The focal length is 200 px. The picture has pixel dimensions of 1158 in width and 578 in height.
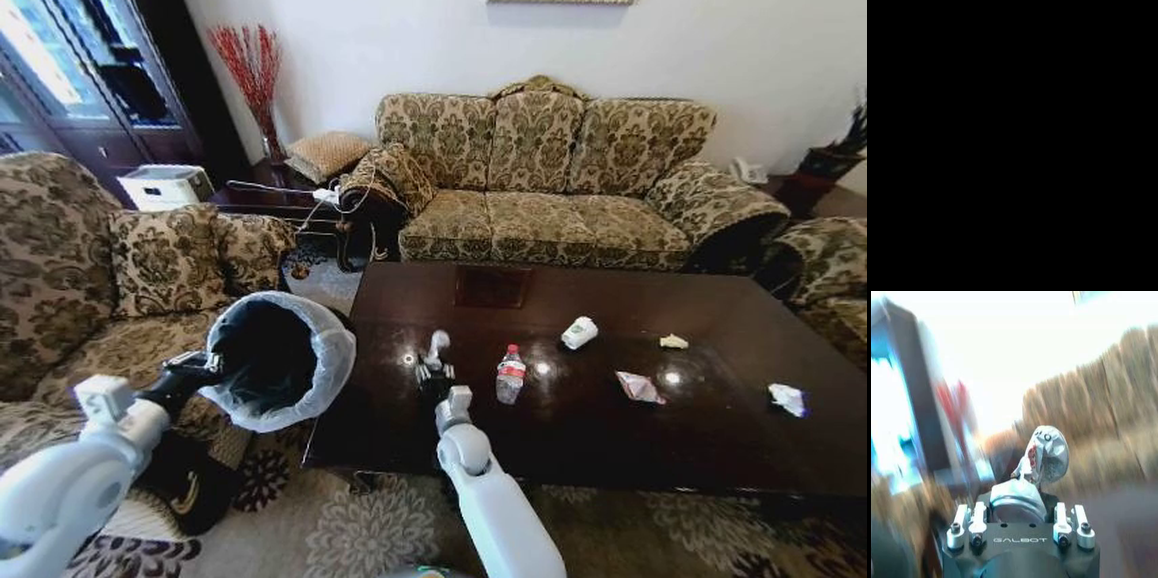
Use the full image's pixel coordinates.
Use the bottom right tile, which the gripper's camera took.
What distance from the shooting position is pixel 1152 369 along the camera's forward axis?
1.07m

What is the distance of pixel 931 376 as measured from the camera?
1768 millimetres

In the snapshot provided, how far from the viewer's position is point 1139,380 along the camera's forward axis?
109.5 cm

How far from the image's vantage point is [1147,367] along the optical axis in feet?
3.54
